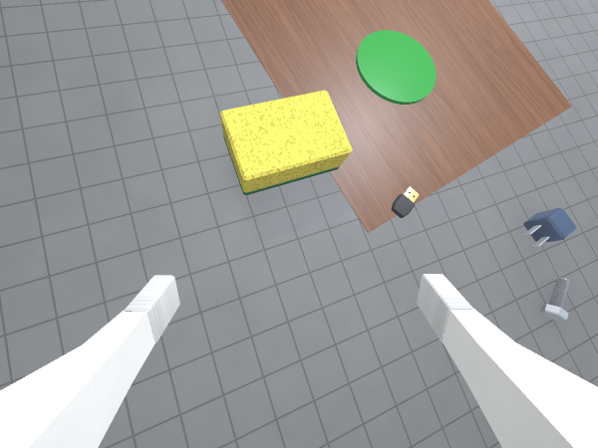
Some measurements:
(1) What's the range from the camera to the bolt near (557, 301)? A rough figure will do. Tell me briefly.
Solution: Around 25cm.
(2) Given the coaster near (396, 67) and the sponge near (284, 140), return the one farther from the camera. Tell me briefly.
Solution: The coaster is deeper.
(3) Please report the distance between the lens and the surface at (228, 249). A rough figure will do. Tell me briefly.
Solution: Roughly 21cm from the viewpoint.
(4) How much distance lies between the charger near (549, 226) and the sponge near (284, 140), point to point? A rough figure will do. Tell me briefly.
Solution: I'd say 26cm.
